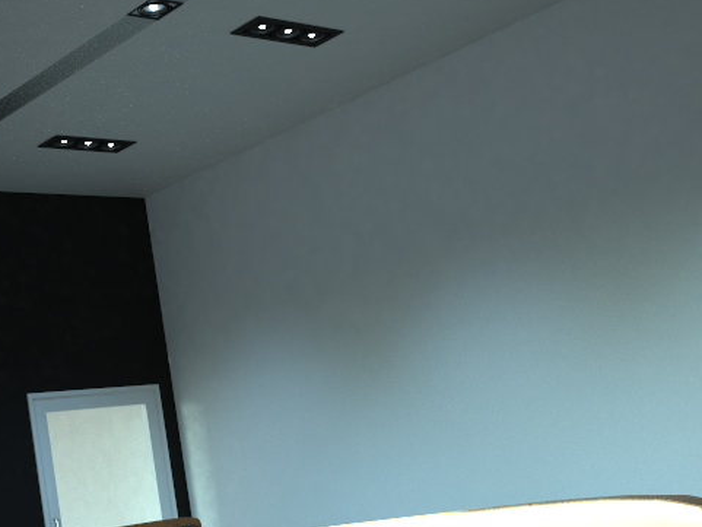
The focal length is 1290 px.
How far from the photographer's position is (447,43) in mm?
8151

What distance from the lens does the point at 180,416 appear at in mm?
10374

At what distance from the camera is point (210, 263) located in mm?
10089

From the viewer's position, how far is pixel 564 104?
773cm

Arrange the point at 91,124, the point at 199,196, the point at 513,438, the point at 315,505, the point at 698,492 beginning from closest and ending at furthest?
the point at 698,492 < the point at 513,438 < the point at 91,124 < the point at 315,505 < the point at 199,196

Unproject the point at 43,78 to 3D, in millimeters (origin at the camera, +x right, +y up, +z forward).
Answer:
(-1781, 1065, 7565)

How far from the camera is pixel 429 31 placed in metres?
7.89

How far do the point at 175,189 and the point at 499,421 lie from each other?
3.68m

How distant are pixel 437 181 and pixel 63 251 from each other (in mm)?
3243

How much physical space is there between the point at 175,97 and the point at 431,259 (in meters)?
1.93

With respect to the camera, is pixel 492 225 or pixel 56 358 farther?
pixel 56 358

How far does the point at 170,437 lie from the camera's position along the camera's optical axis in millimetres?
10312

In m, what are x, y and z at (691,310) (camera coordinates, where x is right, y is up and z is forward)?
(1.85, -0.26, 7.10)

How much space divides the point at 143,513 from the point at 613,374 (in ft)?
13.9

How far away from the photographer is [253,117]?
8999mm

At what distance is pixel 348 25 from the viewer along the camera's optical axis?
7553 mm

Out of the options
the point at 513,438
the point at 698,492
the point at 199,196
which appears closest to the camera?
the point at 698,492

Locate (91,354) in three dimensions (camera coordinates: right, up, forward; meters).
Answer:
(-2.02, -0.70, 9.98)

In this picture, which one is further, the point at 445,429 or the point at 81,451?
the point at 81,451

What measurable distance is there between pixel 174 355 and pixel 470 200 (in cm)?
330

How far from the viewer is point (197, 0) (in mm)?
6823

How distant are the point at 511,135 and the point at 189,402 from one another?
3.74 meters

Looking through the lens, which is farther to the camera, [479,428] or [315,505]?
[315,505]
